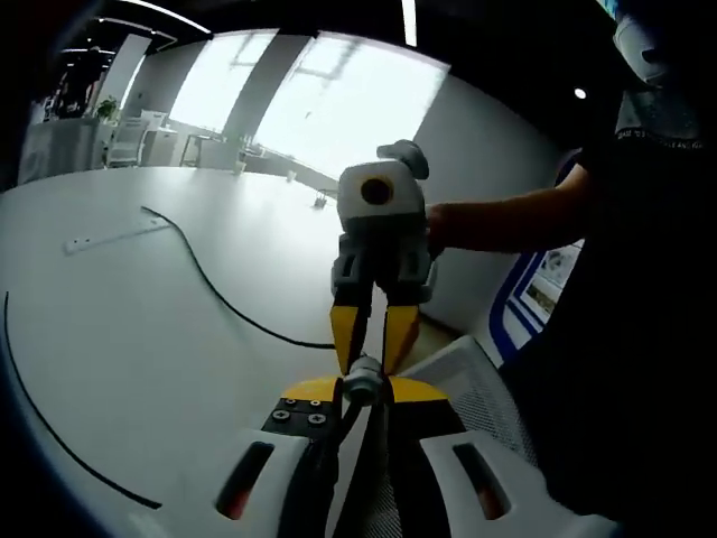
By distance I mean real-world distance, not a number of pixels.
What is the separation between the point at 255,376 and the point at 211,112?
14.069 ft

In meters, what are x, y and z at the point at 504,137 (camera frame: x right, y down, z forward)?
(1.446, -1.366, 1.804)

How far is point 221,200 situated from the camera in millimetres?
733

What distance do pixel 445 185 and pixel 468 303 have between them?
121.0 centimetres

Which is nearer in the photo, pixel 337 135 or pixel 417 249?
pixel 417 249

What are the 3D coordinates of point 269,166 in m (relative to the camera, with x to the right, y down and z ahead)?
(-1.167, -1.324, 2.612)

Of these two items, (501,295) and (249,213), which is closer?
(249,213)

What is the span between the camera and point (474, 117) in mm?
1844

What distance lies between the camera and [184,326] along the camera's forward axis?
0.256 metres

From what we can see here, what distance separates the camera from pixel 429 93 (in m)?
1.935

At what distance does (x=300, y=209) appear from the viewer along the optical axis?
1.140 metres

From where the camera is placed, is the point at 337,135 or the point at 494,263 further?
the point at 337,135

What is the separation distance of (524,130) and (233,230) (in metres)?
2.705

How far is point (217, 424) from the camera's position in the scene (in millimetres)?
177

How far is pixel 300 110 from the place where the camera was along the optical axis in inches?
93.39

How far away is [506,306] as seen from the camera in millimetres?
1787

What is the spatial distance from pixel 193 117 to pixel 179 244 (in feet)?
14.305

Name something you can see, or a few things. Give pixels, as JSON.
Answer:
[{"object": "thin dark strand", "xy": [351, 416]}]
